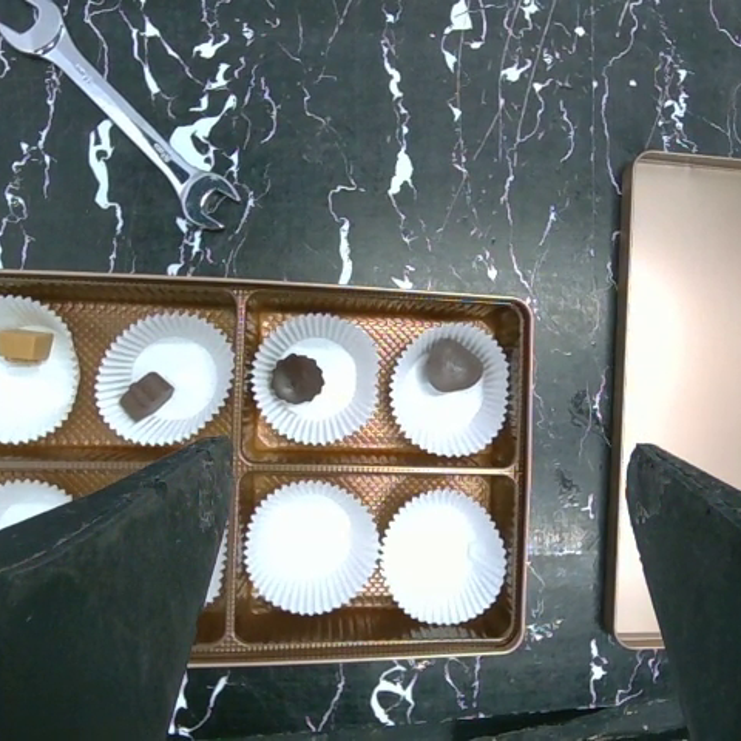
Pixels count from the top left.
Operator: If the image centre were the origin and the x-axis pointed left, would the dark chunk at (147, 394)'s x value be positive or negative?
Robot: Positive.
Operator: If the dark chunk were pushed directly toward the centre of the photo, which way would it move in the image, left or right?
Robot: Right.
